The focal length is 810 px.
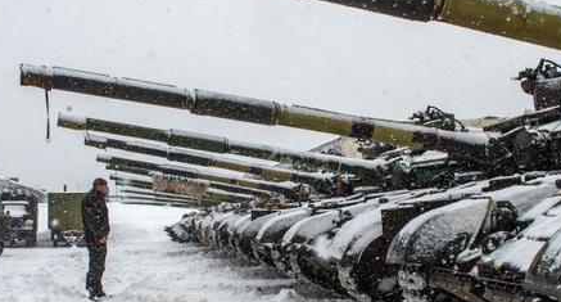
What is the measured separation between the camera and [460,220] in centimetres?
467

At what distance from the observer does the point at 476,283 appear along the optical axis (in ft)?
13.7

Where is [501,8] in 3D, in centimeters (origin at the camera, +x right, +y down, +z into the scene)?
(101, -65, 378)

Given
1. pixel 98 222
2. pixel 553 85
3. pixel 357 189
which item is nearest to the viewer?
pixel 553 85

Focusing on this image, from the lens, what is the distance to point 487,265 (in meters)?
4.03

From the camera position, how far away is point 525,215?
446 cm

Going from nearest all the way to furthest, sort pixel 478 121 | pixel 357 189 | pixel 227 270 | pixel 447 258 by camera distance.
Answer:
pixel 447 258 < pixel 357 189 < pixel 227 270 < pixel 478 121

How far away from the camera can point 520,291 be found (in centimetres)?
369

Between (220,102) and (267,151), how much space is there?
3.89 m

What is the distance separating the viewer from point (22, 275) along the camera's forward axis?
1227 cm

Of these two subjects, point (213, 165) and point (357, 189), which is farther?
point (213, 165)

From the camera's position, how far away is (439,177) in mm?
8791

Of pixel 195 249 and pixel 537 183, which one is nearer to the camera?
pixel 537 183

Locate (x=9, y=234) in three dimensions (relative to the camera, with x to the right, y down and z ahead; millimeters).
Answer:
(-7897, 2433, 23233)

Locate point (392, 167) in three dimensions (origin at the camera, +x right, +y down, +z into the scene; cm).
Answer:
(139, 21, 1009)

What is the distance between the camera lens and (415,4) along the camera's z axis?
11.7ft

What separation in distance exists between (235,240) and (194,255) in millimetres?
7233

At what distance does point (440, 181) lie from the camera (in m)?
8.66

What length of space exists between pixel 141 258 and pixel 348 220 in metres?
11.5

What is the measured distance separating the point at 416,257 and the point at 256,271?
9264mm

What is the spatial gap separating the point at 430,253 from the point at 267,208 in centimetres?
777

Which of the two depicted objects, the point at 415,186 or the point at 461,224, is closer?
the point at 461,224

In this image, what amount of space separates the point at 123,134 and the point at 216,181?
7186 millimetres
